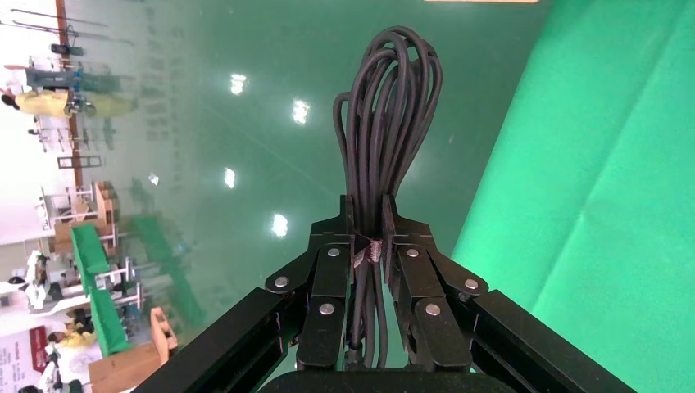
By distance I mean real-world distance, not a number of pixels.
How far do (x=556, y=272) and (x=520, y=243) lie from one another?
0.045 metres

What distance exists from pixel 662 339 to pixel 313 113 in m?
0.553

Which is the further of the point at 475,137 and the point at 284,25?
the point at 284,25

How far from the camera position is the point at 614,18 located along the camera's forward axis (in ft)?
1.056

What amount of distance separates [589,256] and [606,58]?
0.189 m

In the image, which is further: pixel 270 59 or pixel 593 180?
pixel 270 59

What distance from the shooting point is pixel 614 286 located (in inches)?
13.21

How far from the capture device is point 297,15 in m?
0.636

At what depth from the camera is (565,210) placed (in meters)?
0.362

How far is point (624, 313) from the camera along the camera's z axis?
33.1 cm

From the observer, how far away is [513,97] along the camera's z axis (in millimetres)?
391

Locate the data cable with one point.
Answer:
(385,123)

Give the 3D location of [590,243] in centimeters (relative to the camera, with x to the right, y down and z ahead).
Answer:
(23.8, 4.2, 34.8)

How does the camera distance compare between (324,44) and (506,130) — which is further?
(324,44)

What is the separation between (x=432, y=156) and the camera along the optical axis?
0.472 metres

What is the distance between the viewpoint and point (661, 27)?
0.993 ft

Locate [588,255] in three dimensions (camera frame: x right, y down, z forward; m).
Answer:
(0.238, 0.055, 0.350)

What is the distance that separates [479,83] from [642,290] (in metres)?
0.264
